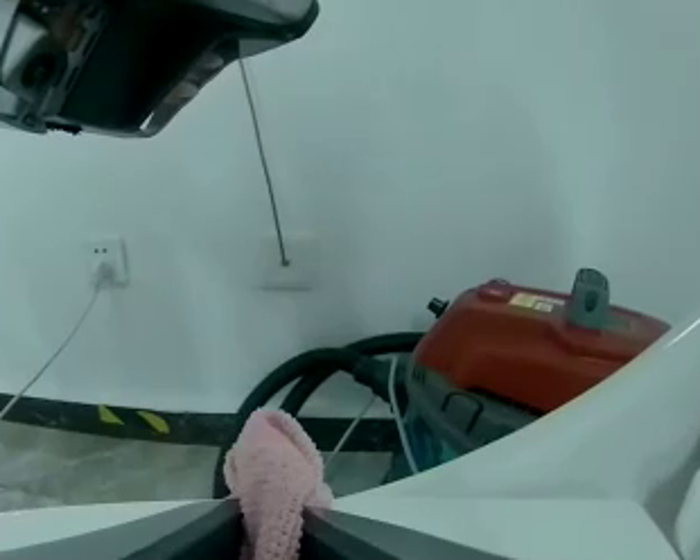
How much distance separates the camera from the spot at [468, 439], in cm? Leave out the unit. 31.4
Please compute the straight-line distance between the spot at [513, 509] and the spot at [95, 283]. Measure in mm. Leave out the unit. 717
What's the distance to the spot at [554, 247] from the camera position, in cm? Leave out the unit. 67.2
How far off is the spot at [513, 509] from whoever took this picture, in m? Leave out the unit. 0.113
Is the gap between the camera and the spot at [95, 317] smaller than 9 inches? No
